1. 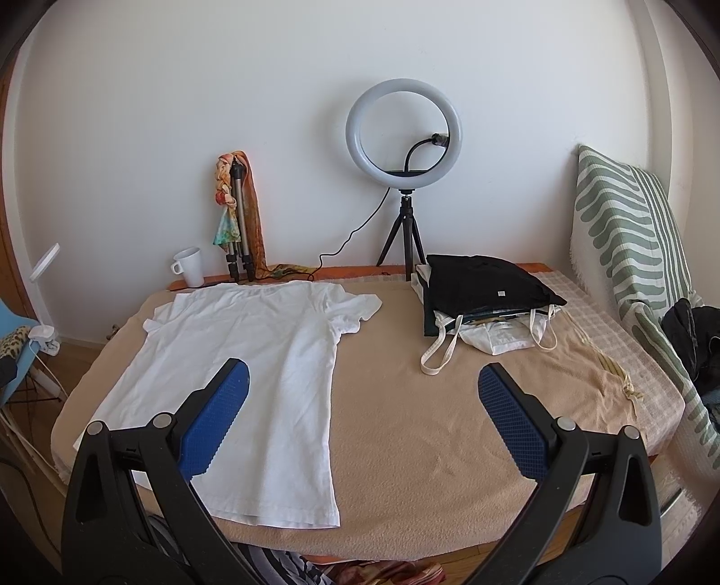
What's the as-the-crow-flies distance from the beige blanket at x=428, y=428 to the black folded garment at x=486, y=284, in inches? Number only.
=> 11.3
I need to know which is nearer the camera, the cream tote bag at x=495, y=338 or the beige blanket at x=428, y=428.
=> beige blanket
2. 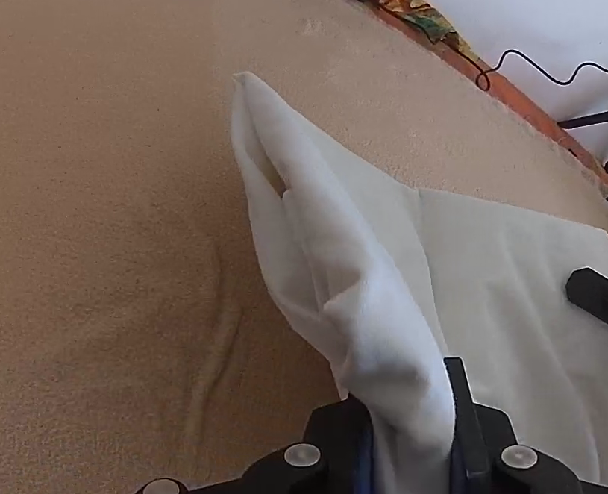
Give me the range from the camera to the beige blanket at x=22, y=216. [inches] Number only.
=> 6.7
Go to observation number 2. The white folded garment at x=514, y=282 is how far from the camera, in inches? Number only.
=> 7.1
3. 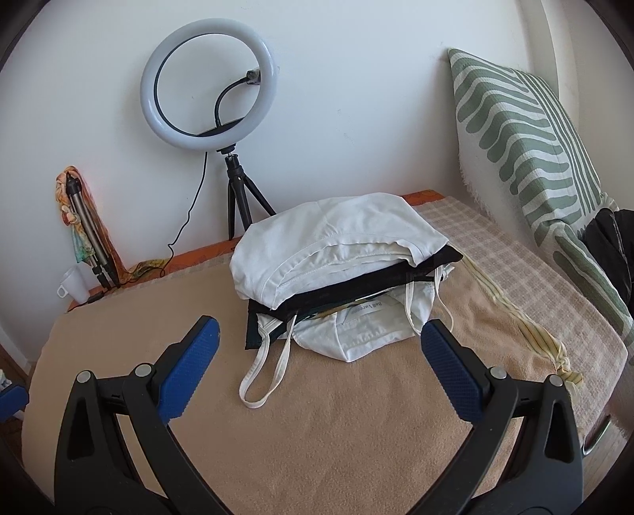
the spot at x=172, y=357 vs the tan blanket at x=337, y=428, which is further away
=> tan blanket at x=337, y=428
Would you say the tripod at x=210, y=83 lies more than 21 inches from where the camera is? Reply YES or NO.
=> NO.
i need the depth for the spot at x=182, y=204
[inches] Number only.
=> 18.8
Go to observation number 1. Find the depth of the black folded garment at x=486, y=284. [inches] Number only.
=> 18.6
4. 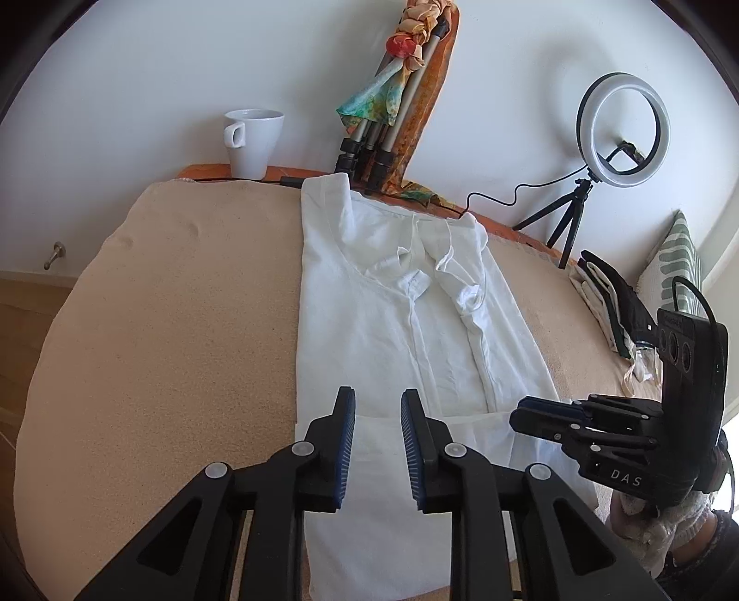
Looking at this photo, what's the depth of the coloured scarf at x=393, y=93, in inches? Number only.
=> 10.7
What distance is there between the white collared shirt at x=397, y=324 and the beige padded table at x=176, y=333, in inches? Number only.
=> 6.7
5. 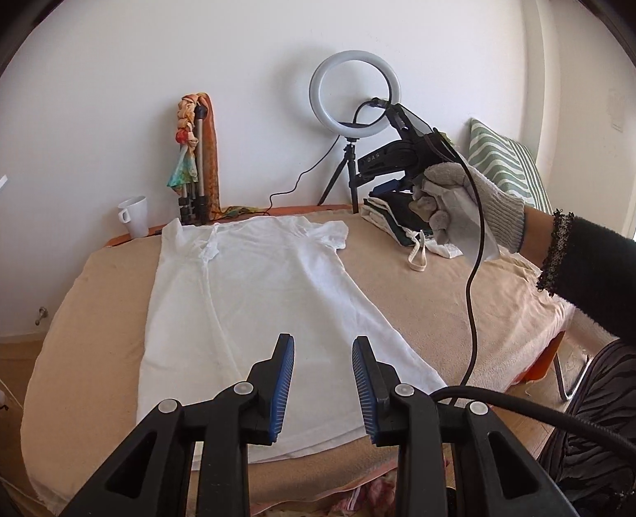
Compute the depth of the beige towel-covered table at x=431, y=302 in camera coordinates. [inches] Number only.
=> 14.3
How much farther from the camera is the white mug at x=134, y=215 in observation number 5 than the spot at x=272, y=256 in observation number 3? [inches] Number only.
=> 7.4
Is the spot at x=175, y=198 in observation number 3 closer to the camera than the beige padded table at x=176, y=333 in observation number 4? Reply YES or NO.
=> NO.
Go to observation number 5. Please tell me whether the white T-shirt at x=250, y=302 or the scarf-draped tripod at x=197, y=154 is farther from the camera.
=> scarf-draped tripod
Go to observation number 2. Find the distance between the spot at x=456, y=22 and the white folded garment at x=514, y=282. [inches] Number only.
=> 16.1
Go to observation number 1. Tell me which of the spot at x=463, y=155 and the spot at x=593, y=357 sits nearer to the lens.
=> spot at x=593, y=357
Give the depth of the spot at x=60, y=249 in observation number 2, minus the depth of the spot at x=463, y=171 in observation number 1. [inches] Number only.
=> -18.3
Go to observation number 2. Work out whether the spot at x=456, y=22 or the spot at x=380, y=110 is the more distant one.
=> spot at x=456, y=22
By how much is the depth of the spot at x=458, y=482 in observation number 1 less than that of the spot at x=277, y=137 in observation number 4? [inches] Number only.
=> 3.4
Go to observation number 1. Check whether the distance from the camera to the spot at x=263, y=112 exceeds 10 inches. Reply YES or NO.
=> YES.
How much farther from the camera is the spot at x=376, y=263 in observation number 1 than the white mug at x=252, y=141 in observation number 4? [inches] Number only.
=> 18.2
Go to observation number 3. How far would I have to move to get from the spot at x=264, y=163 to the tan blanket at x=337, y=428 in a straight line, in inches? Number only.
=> 19.0
